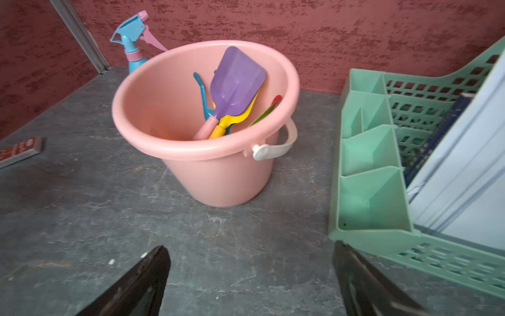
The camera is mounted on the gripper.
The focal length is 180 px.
The distance from the fingertips to the blue spray bottle is 16.8 in.
The distance from the fingertips to the purple blade is 9.6 in.
The distance from the fingertips to the pink bucket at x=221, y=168 is 4.2 in.
